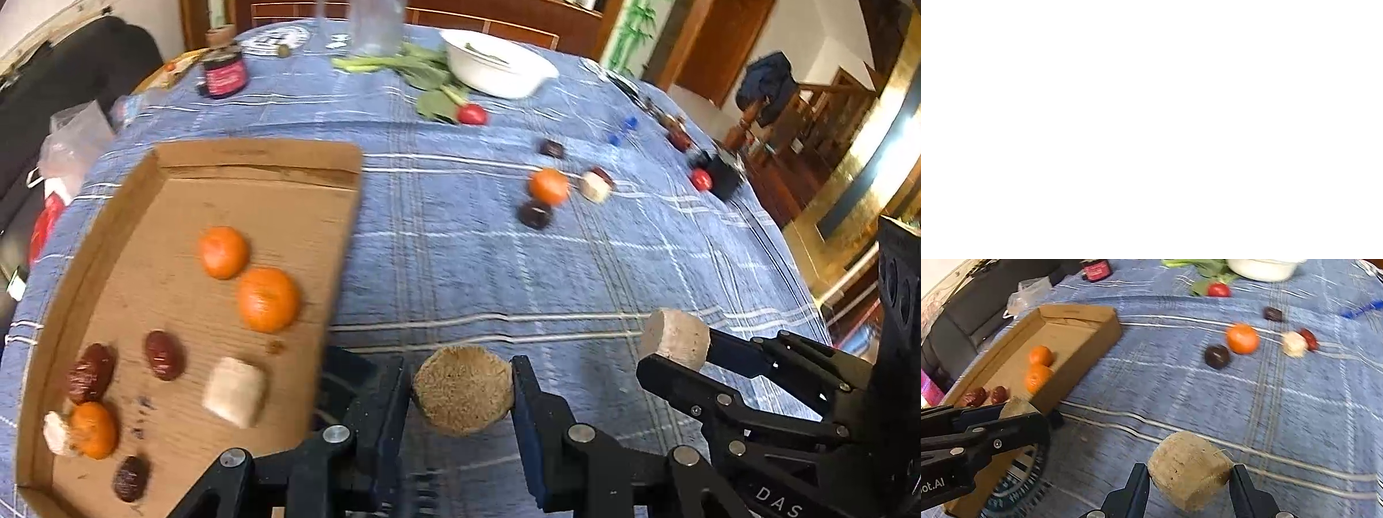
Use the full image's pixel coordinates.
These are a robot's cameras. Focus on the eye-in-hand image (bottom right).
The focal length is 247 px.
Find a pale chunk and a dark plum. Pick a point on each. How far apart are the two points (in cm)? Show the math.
Pale chunk: pixel (1294, 344), depth ≈ 23.4 cm
Dark plum: pixel (1216, 356), depth ≈ 23.3 cm
Difference across the image ≈ 8.5 cm
Depth difference = 23.4 - 23.3 = 0.1 cm
Distance = √(difference across the image² + depth difference²) = √(8.5² + 0.1²) = 8.5 cm
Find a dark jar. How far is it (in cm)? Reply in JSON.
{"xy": [1096, 268], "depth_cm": 44.2}
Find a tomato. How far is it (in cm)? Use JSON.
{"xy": [1218, 289], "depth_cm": 30.9}
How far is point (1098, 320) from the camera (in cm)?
30.3
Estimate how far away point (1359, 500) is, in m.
0.140
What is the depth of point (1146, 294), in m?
0.333
